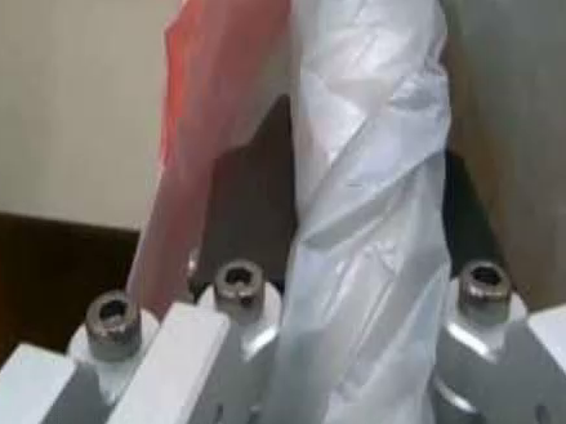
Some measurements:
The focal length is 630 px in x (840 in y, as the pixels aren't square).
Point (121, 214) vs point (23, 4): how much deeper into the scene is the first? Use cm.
4.9 cm
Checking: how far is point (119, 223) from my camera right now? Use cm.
35.3 cm
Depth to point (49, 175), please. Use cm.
34.1 cm
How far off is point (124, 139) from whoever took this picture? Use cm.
33.2 cm
